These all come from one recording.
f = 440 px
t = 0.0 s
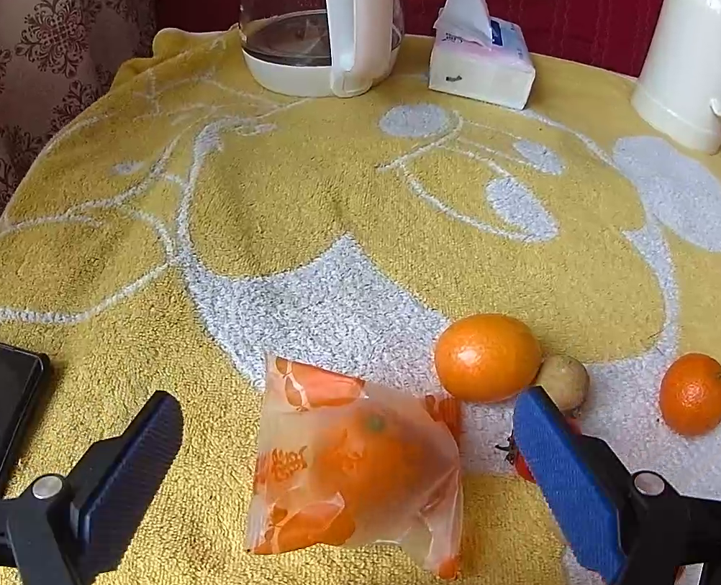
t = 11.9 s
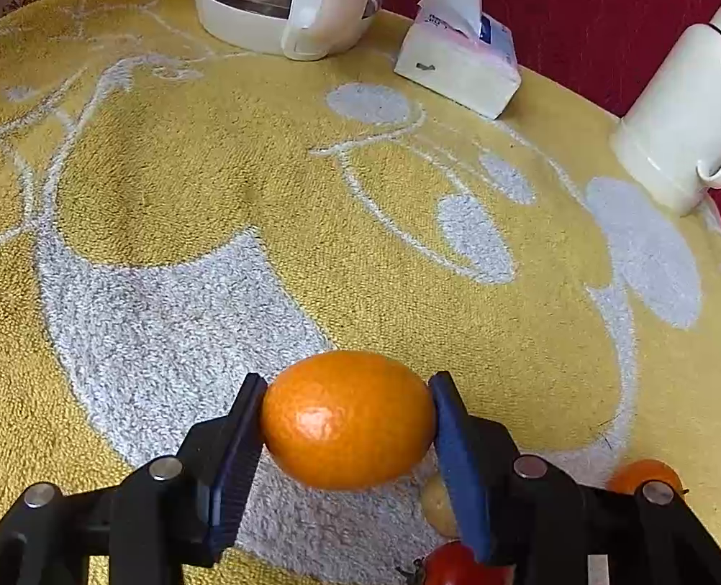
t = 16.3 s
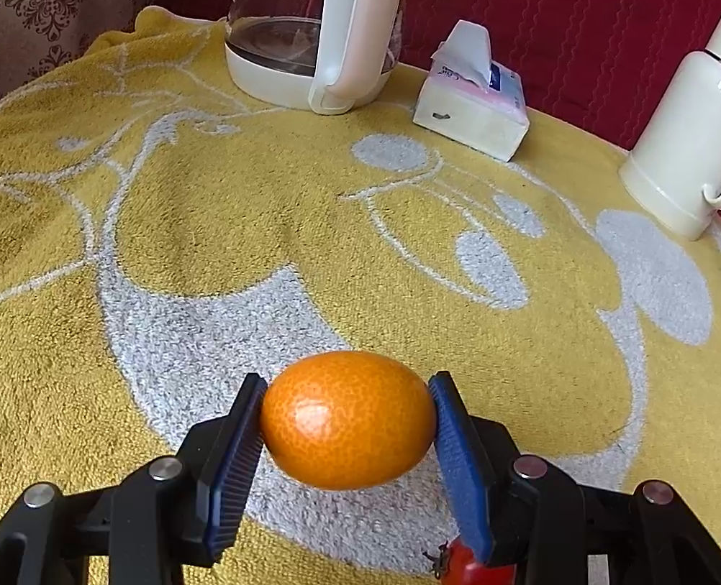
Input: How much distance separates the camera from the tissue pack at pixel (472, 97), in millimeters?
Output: Approx. 322 mm.
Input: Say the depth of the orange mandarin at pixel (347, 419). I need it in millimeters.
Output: Approx. 99 mm.
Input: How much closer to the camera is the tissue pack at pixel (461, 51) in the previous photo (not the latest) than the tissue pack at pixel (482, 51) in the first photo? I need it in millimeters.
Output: 46 mm.
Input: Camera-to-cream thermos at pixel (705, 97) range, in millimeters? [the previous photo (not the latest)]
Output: Approx. 283 mm.
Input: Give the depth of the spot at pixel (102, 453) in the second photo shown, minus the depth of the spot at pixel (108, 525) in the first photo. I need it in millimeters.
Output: 45 mm.
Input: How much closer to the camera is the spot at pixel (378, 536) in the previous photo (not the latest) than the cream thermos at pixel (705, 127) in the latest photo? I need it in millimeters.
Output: 180 mm.
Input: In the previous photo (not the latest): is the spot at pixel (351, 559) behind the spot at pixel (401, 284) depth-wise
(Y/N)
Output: N.
